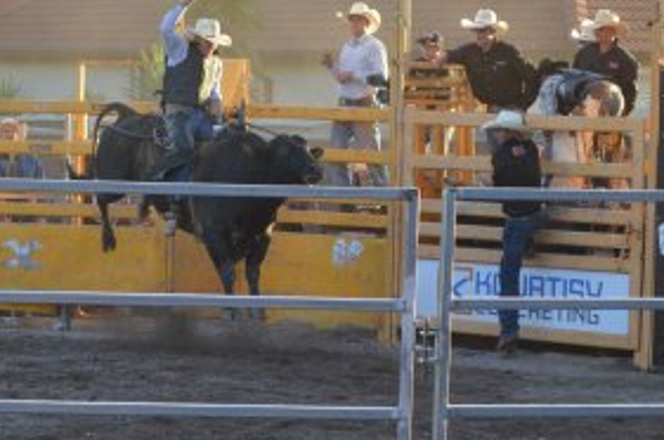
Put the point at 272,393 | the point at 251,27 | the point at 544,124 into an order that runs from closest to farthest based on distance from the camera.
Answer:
the point at 272,393
the point at 544,124
the point at 251,27

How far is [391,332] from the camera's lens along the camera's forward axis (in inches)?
682

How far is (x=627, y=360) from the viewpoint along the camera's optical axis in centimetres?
1602

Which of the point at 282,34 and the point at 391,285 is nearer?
the point at 391,285

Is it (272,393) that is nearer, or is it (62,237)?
(272,393)

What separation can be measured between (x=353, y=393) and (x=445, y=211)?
212 inches

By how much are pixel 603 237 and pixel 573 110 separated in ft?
4.03

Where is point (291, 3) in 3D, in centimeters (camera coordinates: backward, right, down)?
(-4632, -89, -477)

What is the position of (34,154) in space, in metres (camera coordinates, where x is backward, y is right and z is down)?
(-21.11, -3.01, -0.66)

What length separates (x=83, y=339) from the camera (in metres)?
16.7

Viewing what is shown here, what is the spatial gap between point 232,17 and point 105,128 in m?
24.2

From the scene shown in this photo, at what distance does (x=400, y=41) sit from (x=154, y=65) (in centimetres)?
1900

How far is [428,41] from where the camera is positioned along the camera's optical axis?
61.4 feet

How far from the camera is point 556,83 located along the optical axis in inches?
671

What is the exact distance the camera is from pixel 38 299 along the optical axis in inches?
332

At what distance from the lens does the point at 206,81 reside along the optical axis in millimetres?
18279

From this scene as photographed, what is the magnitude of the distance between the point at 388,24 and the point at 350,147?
2432 cm

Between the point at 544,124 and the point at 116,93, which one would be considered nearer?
the point at 544,124

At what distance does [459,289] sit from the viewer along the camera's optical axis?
676 inches

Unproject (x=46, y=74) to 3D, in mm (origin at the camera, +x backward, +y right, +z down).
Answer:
(-49662, -6798, -3457)

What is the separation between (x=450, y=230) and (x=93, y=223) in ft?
36.6

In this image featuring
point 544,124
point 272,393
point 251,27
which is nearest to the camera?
point 272,393

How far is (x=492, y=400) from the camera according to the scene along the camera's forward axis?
1356cm
